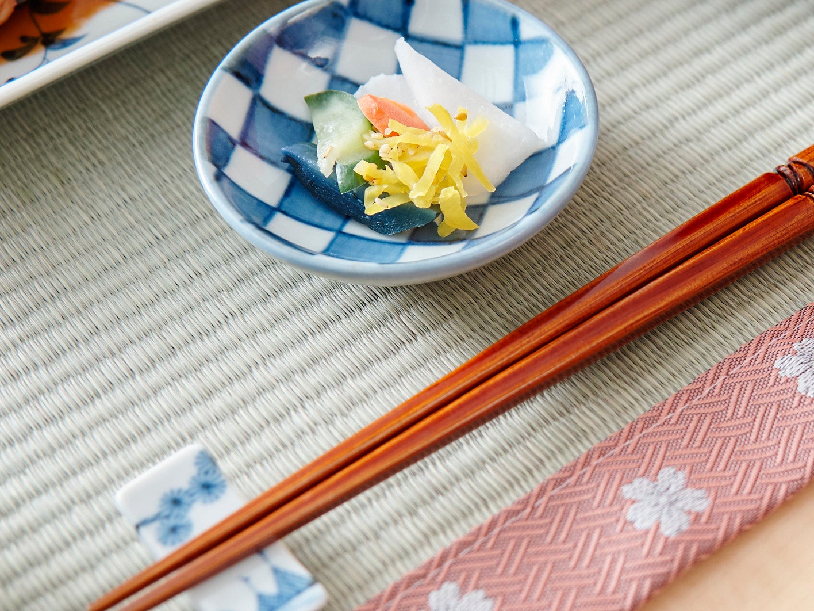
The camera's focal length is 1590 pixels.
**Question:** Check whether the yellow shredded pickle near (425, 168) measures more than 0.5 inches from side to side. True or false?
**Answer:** True.

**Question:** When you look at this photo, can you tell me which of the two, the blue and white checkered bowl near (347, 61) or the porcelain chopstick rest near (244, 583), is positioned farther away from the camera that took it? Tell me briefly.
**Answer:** Farther: the blue and white checkered bowl

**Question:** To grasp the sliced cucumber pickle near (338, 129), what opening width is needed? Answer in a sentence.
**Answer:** I'd estimate 0.7 inches.

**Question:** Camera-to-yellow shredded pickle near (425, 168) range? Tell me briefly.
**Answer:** Somewhere near 14.2 inches.

